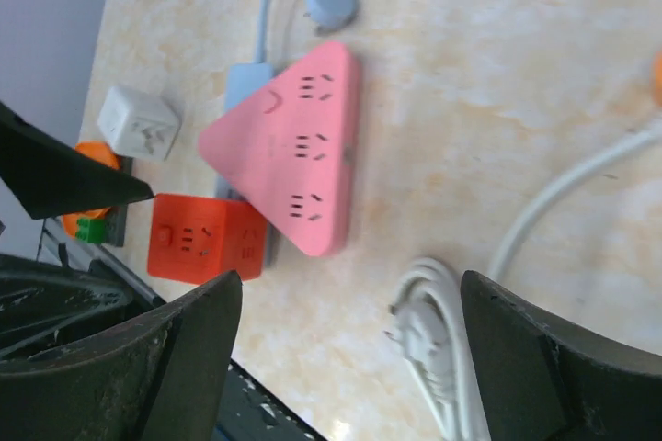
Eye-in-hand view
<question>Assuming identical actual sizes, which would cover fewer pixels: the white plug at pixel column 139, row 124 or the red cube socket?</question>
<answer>the white plug</answer>
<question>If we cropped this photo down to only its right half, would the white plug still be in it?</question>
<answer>no</answer>
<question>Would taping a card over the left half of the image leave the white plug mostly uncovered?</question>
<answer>no</answer>
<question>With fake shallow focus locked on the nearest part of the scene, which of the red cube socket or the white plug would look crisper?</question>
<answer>the red cube socket</answer>
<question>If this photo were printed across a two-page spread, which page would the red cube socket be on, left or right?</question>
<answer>left</answer>
